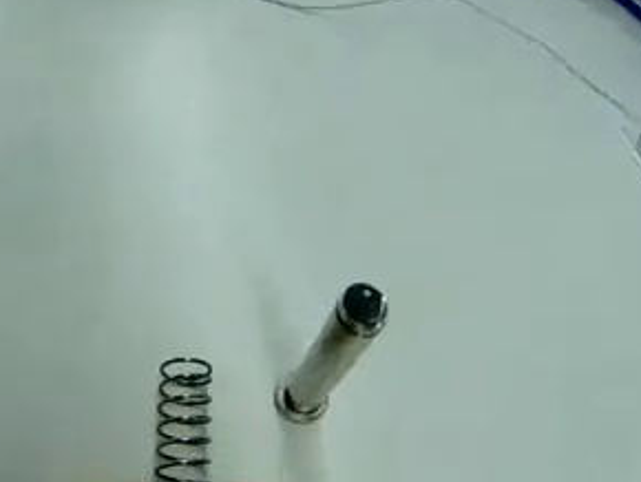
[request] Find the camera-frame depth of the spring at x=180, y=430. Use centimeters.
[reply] 12.3 cm
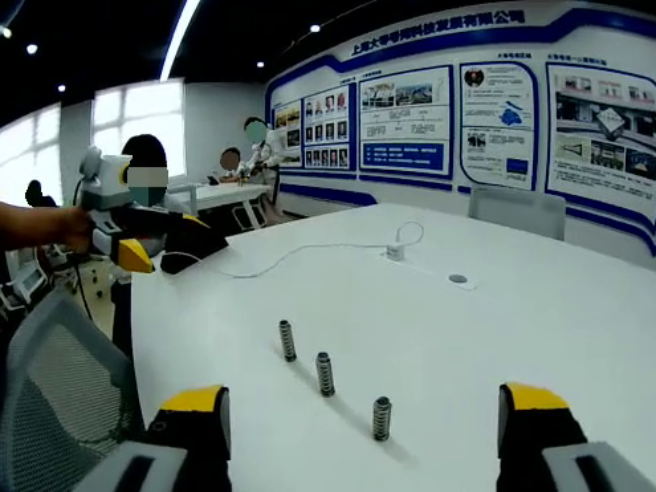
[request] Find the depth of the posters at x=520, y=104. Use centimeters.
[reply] 152.8 cm
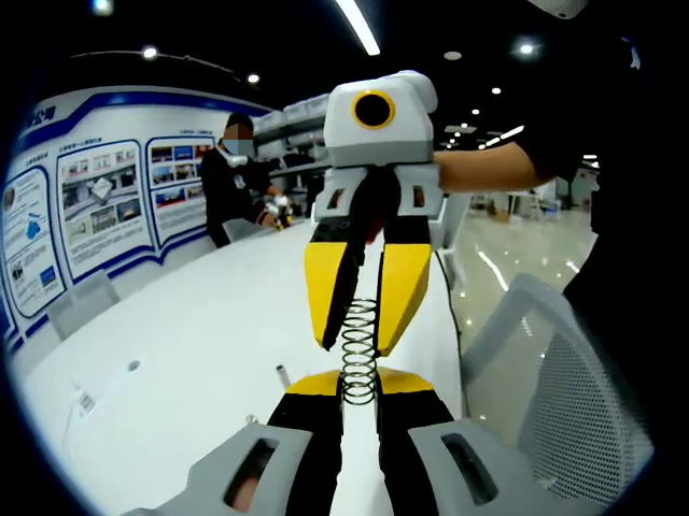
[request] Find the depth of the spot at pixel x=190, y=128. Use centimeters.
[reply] 169.8 cm
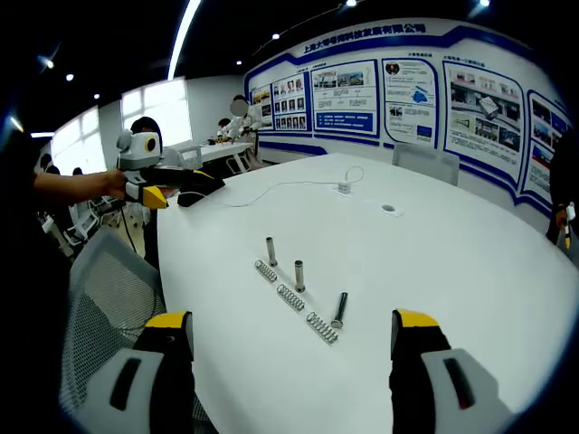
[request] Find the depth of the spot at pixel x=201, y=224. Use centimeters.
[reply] 50.1 cm
